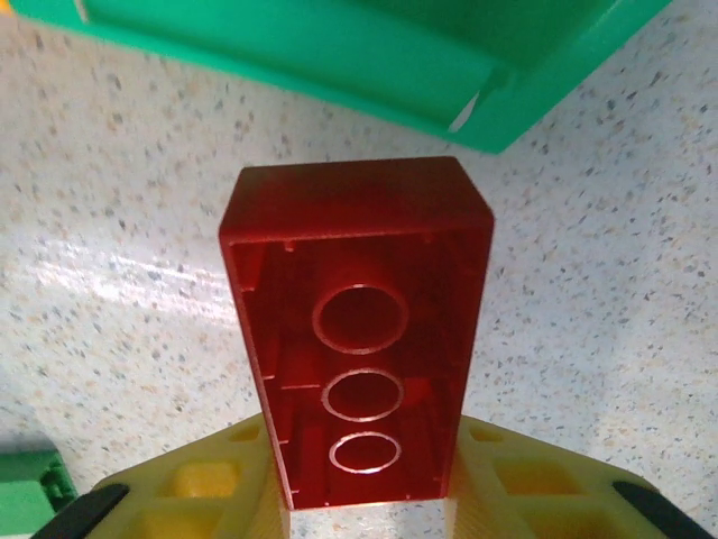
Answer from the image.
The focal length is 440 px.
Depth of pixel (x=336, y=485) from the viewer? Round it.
Roughly 3 in.
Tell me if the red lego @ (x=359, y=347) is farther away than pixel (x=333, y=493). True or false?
false
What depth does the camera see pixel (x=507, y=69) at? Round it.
Depth: 4 in.
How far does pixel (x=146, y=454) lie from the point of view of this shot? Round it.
It's 8 in away.
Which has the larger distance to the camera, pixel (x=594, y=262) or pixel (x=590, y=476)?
Pixel (x=594, y=262), it's more distant.
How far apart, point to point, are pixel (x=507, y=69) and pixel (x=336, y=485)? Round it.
That's roughly 4 in.
